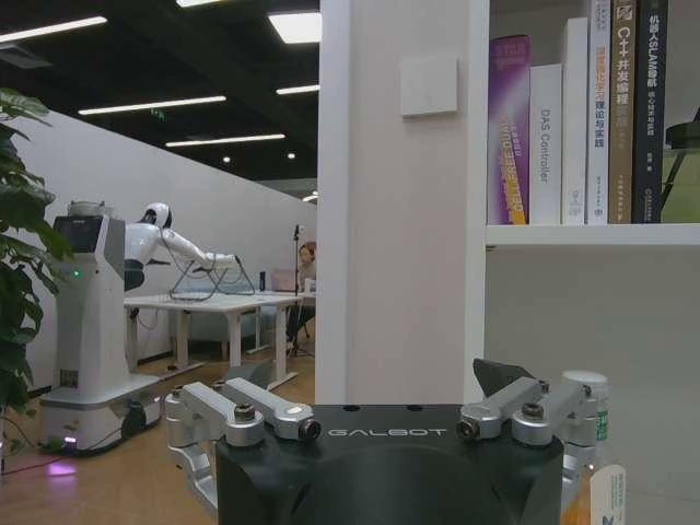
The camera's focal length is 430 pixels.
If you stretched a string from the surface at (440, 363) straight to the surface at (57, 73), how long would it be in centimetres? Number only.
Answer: 751.2
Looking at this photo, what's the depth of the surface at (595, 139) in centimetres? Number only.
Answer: 41.7
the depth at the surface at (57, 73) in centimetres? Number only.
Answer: 610.8
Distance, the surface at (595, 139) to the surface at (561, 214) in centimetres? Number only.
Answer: 7.8
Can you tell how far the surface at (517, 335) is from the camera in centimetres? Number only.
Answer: 61.5
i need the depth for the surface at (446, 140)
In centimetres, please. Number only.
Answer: 64.6
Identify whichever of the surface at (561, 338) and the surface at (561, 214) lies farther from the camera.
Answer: surface at (561, 338)
